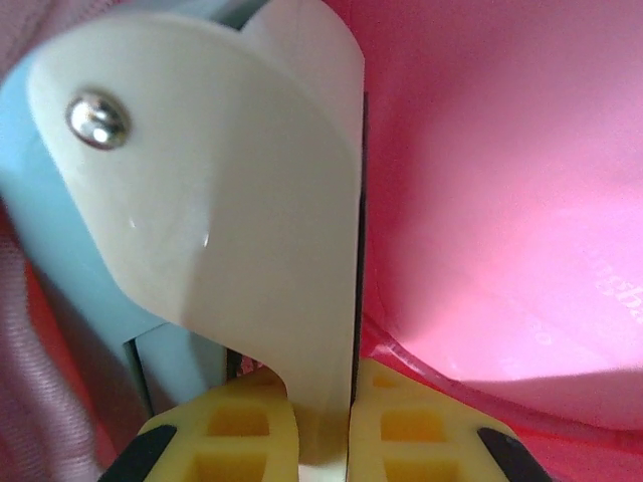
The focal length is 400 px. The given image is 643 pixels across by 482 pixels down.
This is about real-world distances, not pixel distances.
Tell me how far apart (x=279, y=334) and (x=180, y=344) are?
0.02 m

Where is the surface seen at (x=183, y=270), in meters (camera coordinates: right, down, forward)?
(-0.022, 0.005, 0.063)

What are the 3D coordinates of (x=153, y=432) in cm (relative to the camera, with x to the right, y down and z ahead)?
(-2.6, 3.0, 6.1)

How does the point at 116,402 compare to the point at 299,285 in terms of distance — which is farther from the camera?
the point at 116,402

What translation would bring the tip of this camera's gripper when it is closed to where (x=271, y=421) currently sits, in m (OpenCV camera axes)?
(-0.009, -0.004, -0.028)

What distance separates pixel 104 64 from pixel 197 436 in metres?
0.06

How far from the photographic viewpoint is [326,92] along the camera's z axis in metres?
0.06

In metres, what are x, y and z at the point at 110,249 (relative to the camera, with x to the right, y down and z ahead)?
(-0.034, 0.001, 0.063)

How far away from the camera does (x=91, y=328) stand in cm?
7.7

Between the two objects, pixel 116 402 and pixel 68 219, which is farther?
pixel 116 402

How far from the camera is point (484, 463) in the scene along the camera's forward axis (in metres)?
0.06

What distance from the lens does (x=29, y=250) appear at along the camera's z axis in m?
0.07

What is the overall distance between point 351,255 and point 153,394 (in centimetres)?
5.4

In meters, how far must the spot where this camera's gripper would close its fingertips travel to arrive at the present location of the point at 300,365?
0.03

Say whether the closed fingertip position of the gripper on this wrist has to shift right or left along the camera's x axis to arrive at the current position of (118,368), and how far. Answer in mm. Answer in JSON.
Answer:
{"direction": "left", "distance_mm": 43}

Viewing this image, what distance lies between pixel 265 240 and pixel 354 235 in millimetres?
14

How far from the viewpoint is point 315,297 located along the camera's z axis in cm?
6.6

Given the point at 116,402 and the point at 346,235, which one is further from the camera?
the point at 116,402

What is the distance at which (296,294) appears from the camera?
2.57 inches

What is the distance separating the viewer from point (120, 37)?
50 mm

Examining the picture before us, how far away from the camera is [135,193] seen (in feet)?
0.19

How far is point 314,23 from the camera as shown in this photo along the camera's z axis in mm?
65
